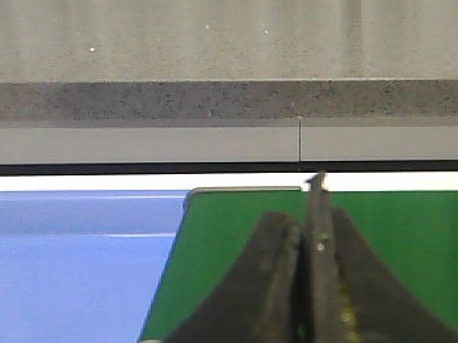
Question: Project the fingertip-to-blue tray at (16, 295) vector onto the approach axis: how long is it?
Answer: 0.271 m

Question: how far is the blue tray at (16, 295) off the gripper centerline, left or right?
Answer: 0.187 m left

